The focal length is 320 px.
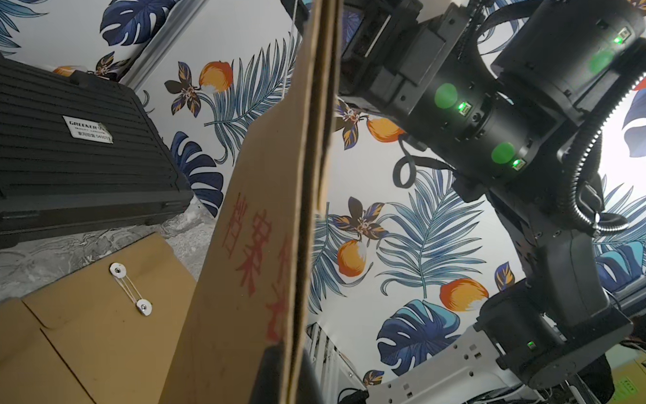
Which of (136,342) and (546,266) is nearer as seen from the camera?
(546,266)

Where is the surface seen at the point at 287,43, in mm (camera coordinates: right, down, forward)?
(-83, -338, 713)

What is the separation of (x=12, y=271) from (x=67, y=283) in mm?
58

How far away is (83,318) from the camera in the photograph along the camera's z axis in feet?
1.226

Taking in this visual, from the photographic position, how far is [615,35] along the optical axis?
0.714ft

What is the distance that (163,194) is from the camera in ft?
1.698

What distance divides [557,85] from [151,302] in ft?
1.712

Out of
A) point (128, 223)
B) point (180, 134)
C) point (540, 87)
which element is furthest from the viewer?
point (180, 134)

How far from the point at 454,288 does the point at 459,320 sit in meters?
0.075

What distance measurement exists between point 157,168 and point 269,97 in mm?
315

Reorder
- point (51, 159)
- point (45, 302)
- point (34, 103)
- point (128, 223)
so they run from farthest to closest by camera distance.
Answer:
point (128, 223) > point (34, 103) > point (51, 159) > point (45, 302)

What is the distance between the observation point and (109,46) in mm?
651

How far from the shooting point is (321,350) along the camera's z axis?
0.800 metres

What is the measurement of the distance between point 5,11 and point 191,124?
39.8 centimetres

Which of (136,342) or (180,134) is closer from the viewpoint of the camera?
(136,342)

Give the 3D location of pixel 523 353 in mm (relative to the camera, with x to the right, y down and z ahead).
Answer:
(230, 163, 415)

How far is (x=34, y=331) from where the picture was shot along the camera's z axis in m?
0.323

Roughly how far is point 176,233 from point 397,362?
0.612 meters

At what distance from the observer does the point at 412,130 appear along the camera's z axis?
0.230m

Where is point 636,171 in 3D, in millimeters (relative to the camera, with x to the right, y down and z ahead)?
(592, -58, 685)

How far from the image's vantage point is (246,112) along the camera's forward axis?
2.497 ft

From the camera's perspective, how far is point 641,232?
2.325 ft

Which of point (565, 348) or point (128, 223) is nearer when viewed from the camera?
point (565, 348)
